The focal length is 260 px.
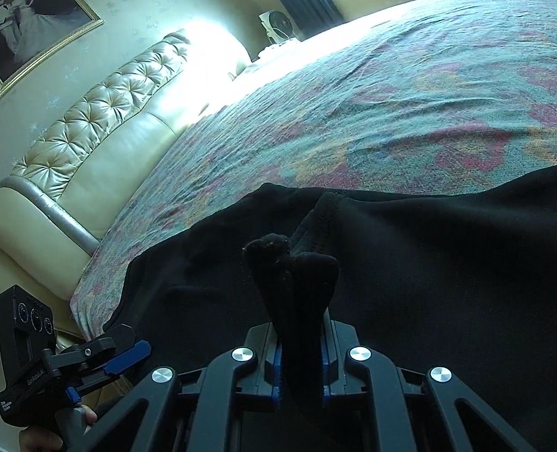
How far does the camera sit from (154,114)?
1.149 m

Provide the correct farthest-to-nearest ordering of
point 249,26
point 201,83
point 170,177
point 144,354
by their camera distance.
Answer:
point 249,26 → point 201,83 → point 170,177 → point 144,354

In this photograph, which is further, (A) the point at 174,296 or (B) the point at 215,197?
(B) the point at 215,197

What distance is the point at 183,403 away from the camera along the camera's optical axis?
0.060 metres

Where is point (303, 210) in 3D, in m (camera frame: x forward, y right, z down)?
(0.240, 0.023, -0.014)

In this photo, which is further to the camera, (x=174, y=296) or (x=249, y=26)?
(x=249, y=26)

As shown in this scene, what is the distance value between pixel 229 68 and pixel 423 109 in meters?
1.678

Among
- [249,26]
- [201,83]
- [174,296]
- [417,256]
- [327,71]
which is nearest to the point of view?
[417,256]

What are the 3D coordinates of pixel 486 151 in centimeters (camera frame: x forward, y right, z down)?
(17.5, 18.4, -7.1)

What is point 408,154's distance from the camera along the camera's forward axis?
0.230 m

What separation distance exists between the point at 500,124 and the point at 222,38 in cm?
202.1

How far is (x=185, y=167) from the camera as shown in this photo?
746mm

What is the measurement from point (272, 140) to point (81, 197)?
0.891 metres

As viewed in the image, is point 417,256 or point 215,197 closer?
point 417,256

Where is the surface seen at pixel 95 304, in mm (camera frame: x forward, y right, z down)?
(550, -492, 199)

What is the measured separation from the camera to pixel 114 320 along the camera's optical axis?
0.359 meters

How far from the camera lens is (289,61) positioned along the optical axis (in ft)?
3.307

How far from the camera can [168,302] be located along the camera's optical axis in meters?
0.266

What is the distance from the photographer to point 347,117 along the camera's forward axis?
0.349 metres

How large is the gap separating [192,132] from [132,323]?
967 mm

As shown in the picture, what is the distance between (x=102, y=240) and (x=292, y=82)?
889 mm

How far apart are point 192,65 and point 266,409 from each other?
1.761 metres

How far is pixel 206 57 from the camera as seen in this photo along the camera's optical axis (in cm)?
144.4
